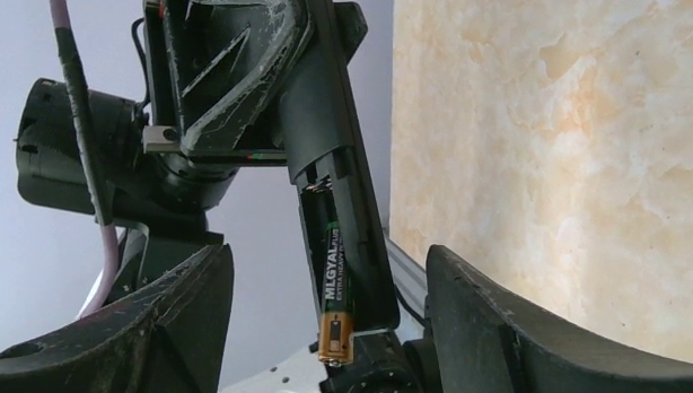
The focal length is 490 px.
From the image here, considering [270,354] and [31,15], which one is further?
[270,354]

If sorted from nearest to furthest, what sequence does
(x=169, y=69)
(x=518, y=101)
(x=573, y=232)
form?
(x=169, y=69) → (x=573, y=232) → (x=518, y=101)

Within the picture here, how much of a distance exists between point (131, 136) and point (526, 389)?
0.263 meters

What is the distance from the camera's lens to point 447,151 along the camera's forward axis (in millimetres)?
518

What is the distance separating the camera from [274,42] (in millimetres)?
155

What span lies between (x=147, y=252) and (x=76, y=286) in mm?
439

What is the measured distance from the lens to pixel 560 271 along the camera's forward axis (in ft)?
1.193

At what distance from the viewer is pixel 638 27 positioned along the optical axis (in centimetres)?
28.2

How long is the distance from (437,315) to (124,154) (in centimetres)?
21.7

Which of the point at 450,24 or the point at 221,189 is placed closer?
the point at 221,189

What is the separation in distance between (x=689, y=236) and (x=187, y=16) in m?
0.278

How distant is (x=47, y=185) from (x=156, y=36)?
116 mm

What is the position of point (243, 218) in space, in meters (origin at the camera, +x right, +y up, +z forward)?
(-0.150, -0.032, 0.709)

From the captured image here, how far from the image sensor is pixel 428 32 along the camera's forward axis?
541mm

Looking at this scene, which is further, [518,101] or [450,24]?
[450,24]

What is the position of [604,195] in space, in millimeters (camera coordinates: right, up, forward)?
(167, 0, 317)

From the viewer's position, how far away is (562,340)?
0.258ft

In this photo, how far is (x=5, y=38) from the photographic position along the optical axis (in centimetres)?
57.6

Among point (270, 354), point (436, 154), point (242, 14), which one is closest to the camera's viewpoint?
point (242, 14)

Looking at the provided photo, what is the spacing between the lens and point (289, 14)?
0.148 meters

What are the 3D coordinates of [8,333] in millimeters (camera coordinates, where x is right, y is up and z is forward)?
(-462, -188, 658)

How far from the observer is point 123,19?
23.87 inches

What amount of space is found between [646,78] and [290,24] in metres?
0.232
